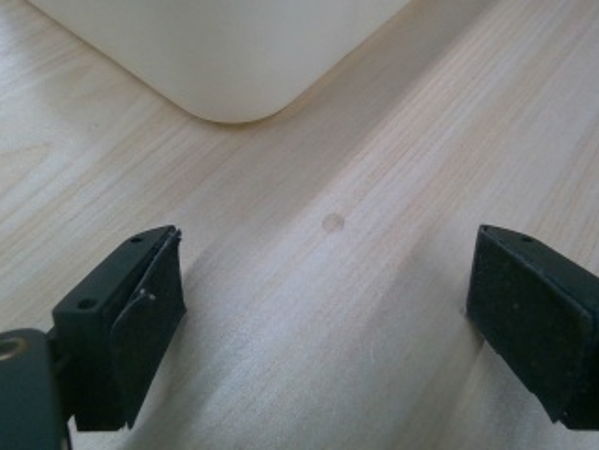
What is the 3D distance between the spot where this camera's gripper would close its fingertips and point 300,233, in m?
0.008

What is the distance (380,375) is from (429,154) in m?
0.070

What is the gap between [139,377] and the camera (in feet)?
0.232

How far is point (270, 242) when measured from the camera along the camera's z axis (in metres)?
0.113

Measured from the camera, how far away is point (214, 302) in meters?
0.104

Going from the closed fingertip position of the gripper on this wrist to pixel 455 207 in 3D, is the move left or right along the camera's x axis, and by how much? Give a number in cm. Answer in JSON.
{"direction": "right", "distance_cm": 3.9}

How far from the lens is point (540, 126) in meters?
0.137

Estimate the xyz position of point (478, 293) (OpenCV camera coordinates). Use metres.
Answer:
(0.039, 0.015, 0.090)

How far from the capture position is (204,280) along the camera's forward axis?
107mm

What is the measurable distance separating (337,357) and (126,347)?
0.167ft

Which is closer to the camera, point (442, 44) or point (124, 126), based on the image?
point (124, 126)

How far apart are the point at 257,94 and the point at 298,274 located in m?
0.055

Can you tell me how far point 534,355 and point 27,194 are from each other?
0.136 metres

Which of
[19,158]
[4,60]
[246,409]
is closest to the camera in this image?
[246,409]

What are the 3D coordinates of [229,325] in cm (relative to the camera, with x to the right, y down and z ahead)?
(-1.8, 2.5, 10.1)

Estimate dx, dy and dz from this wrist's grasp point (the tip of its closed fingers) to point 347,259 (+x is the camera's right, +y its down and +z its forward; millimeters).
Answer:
(6, 3, -2)

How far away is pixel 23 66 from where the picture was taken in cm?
14.7

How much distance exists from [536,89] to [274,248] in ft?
0.368

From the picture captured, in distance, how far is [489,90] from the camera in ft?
0.476

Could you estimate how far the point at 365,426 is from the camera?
90 mm

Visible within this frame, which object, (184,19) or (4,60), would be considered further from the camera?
(4,60)

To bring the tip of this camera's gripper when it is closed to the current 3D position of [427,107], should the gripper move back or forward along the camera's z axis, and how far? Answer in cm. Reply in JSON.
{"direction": "forward", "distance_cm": 2.7}

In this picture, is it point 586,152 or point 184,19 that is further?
point 586,152

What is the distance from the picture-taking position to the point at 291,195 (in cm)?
12.1

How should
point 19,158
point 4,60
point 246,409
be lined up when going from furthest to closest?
1. point 4,60
2. point 19,158
3. point 246,409

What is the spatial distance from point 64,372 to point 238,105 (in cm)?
8.8

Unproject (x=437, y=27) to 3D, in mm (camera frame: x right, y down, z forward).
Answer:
(55, -79, 163)
